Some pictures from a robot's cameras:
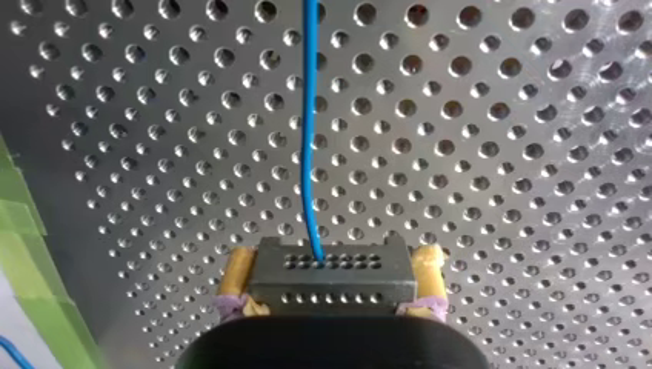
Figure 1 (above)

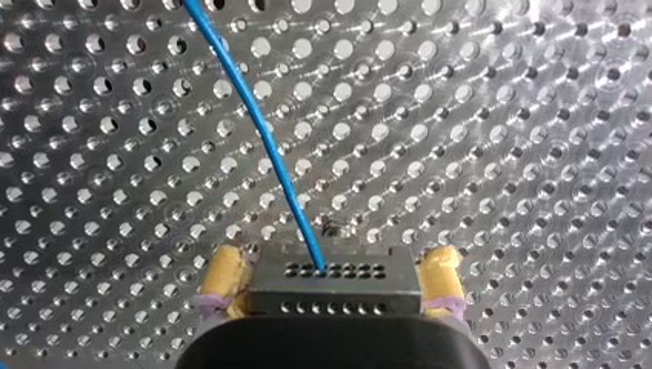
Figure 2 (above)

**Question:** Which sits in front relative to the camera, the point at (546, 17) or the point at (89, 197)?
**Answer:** The point at (546, 17)

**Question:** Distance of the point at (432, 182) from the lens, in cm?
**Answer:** 24.8 cm

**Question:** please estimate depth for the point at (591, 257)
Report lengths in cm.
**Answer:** 26.3 cm

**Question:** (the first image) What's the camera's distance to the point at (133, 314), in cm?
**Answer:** 33.0 cm

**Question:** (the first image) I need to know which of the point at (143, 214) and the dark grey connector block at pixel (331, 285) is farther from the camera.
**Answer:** The point at (143, 214)

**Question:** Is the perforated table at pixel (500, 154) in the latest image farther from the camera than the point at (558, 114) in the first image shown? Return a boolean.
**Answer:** True

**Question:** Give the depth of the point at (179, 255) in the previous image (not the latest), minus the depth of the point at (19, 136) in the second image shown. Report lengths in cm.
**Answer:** 4.7 cm

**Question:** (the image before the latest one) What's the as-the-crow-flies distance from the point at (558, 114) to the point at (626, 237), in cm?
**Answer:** 8.9 cm

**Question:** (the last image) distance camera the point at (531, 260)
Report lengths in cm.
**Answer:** 26.4 cm

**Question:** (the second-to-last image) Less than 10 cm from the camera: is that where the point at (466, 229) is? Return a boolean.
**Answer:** False

